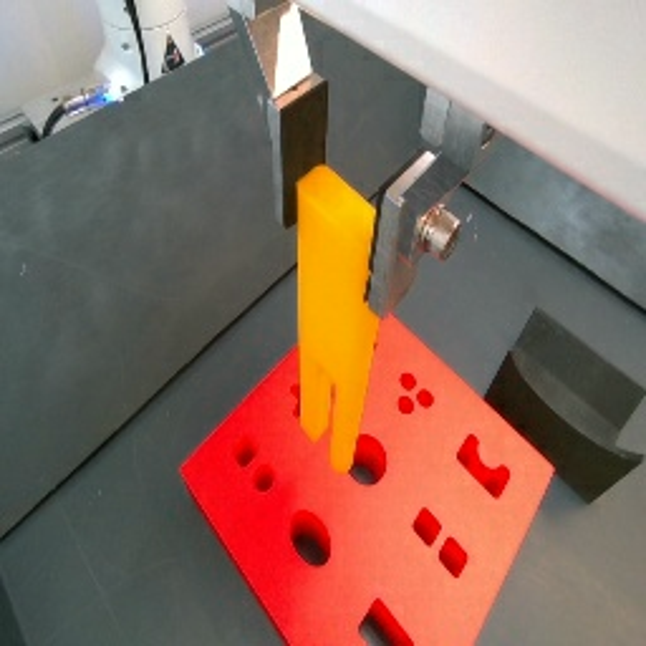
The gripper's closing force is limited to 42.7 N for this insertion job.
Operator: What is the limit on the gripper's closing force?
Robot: 42.7 N
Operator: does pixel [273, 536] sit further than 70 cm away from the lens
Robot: no
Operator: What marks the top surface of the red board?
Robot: It is cut with holes of various shapes, including round ones and diamond-like ones.
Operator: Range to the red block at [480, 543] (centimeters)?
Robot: 30.9
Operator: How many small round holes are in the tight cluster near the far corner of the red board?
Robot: Three
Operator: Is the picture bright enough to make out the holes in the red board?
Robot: Yes, the scene is well lit and the holes show up clearly.
